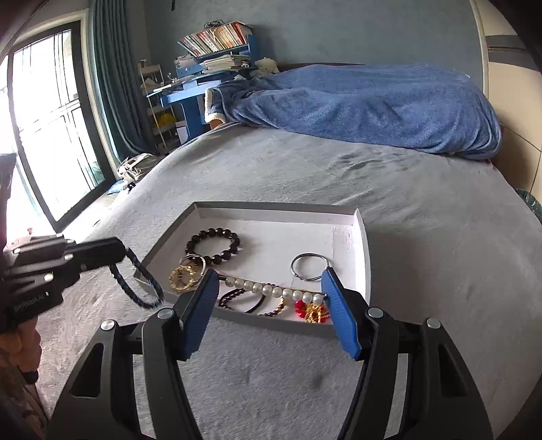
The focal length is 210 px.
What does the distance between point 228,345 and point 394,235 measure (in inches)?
11.40

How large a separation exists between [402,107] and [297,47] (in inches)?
41.72

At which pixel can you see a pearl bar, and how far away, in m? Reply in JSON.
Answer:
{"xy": [271, 289], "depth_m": 0.153}

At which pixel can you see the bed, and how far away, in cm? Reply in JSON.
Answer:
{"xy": [423, 254], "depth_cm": 25.1}

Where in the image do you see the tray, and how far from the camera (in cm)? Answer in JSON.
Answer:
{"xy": [278, 208], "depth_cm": 33.5}

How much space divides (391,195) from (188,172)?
54.1 cm

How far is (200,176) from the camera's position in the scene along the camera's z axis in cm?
54.8

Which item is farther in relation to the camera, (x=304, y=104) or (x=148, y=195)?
(x=304, y=104)

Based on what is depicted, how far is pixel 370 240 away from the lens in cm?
29.5

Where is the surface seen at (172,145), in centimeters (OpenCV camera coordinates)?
(-101.3, -81.4, 194.5)

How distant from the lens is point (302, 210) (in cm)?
32.6

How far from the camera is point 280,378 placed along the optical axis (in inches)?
6.33

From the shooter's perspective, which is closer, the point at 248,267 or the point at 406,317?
the point at 406,317

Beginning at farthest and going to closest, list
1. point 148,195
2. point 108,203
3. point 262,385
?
point 108,203
point 148,195
point 262,385

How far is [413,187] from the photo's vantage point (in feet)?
1.293

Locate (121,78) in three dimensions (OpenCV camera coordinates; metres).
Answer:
(-1.358, -1.331, 1.199)

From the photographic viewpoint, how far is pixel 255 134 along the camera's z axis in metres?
0.826

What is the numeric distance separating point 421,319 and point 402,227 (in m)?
0.174

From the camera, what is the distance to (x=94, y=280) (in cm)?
27.6

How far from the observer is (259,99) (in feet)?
2.770
